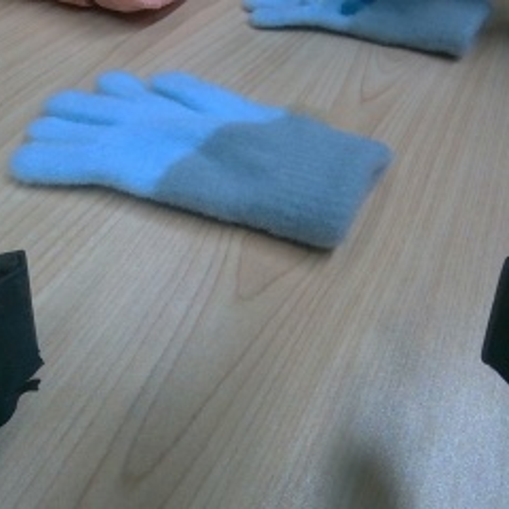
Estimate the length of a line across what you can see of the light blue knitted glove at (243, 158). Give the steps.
Real span ≈ 12.9 cm
Edges: (45, 115), (371, 186)
Apparent span = √((371 − 45)² + (186 − 115)²) = 334 px
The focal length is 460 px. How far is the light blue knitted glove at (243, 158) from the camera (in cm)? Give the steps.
Distance from the camera = focal length × real span ÷ apparent span = 460 × 12.9 ÷ 334 = 17.8 cm
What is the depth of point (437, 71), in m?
0.235
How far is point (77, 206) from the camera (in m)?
0.163
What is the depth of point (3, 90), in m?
0.209
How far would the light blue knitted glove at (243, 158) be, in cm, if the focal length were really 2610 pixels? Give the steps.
Distance from the camera = focal length × real span ÷ apparent span = 2610 × 12.9 ÷ 334 = 100.8 cm
